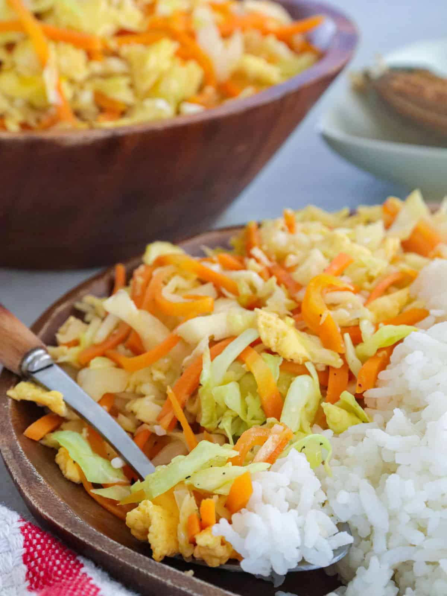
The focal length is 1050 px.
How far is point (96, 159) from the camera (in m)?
0.478
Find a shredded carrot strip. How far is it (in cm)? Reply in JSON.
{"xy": [188, 385], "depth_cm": 38.0}
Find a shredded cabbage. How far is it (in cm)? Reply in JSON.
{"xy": [184, 468], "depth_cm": 34.1}
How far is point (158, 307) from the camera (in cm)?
41.3
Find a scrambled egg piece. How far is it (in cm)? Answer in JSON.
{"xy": [157, 524], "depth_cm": 33.1}
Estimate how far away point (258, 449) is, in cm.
35.2
